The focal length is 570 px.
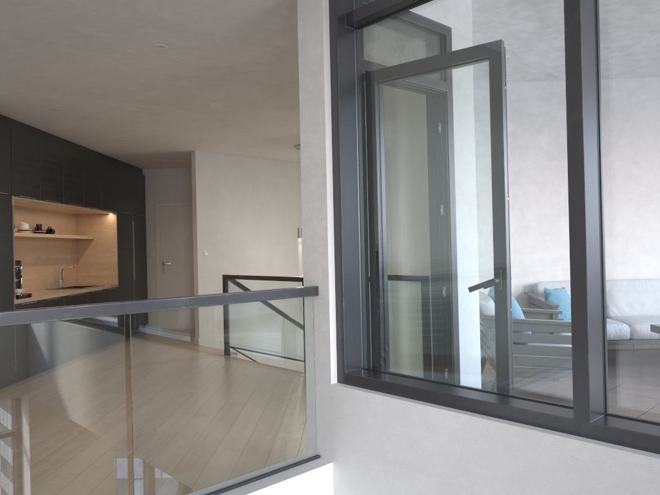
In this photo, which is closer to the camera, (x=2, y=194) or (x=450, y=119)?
(x=450, y=119)

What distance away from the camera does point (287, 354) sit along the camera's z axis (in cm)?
287

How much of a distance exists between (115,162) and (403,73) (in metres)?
6.72

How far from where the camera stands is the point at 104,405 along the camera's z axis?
2.23 meters

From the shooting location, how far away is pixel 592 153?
81.5 inches

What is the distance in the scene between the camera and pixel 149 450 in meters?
2.36

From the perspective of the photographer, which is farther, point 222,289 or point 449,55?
point 222,289

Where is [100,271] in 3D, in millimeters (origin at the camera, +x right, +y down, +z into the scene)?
(-3349, 353, 8355)

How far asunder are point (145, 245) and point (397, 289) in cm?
751

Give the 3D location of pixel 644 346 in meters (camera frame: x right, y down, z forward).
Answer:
(1.10, 0.35, 2.00)

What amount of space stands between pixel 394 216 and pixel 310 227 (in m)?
0.47

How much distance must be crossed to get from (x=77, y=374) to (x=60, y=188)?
521cm

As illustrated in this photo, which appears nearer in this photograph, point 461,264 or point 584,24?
point 584,24

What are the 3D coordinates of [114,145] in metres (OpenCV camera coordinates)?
(-2.80, -1.32, 7.41)

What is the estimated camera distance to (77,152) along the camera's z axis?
7.16 metres

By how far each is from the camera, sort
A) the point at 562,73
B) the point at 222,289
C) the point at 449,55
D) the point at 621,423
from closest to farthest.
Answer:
the point at 621,423
the point at 562,73
the point at 449,55
the point at 222,289

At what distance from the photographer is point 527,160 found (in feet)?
7.59

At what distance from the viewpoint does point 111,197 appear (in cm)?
817

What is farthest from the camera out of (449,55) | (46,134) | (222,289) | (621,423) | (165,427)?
(222,289)

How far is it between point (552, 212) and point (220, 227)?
645 centimetres

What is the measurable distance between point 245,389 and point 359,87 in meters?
1.63

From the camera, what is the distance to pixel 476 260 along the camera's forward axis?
2.49m

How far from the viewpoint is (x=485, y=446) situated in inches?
89.8
